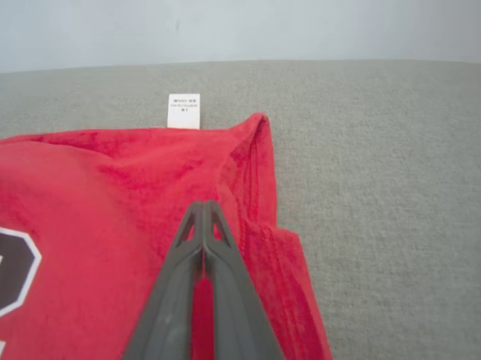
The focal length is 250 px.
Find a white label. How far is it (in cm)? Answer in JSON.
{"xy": [184, 107], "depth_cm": 20.9}
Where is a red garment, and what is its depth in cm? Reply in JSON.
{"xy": [74, 196], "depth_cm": 14.8}
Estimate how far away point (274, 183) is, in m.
0.170
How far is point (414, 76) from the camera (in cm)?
26.3
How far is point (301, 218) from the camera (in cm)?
15.5
